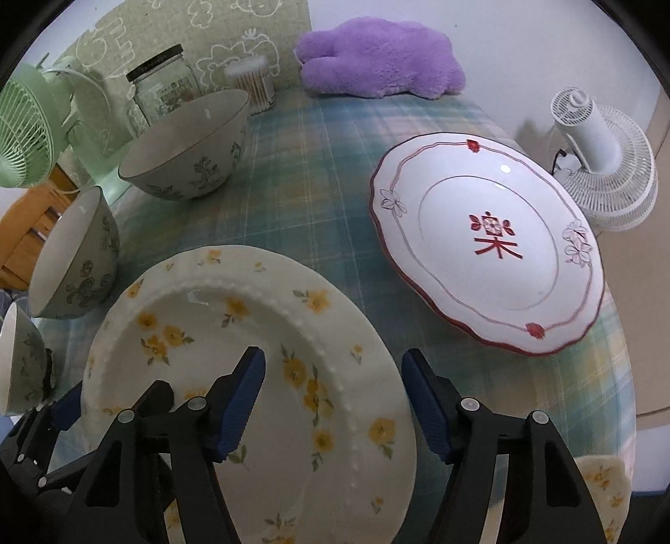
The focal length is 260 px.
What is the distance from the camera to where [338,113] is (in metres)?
0.244

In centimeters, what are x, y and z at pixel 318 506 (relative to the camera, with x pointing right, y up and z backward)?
(-0.6, -9.5, -8.2)

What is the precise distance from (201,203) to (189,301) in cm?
11.5

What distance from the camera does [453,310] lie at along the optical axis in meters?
0.106

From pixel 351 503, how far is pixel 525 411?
0.358 feet

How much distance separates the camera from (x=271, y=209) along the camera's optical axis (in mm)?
184

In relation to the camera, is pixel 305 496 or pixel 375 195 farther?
pixel 375 195

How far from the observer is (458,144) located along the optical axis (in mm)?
164

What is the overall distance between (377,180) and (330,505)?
0.169 meters

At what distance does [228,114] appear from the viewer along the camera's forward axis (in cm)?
17.7

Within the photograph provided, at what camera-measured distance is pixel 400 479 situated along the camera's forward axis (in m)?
0.074

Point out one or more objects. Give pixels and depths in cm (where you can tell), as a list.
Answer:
- purple plush toy (377, 58)
- red-trimmed white plate (485, 247): 14.7 cm
- white fan (603, 155)
- cotton swab tub (251, 83): 23.1 cm

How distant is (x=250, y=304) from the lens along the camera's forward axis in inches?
4.68

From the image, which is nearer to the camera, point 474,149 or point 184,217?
point 474,149

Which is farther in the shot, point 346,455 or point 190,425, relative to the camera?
point 346,455

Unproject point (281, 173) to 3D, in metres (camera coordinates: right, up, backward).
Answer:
(-0.044, 0.096, -0.202)

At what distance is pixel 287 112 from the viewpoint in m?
0.258

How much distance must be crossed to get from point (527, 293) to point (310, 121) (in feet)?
0.857
